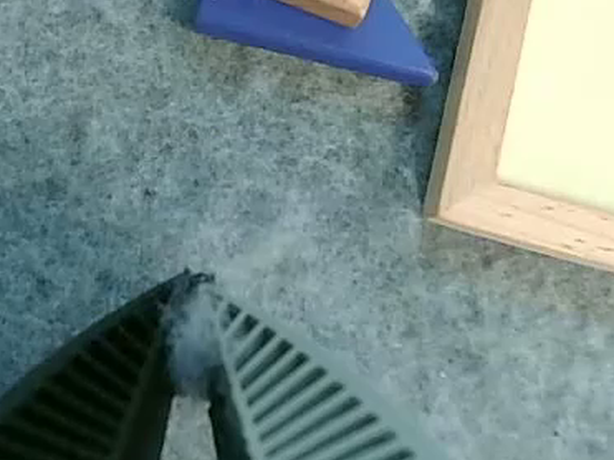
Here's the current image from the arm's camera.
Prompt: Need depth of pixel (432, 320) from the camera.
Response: 14.6 cm

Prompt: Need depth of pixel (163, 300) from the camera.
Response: 11.9 cm

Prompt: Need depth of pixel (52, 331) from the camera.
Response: 13.3 cm

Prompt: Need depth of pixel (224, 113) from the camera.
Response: 14.2 cm

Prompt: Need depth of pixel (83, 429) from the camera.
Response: 9.1 cm

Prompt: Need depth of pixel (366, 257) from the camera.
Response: 14.5 cm

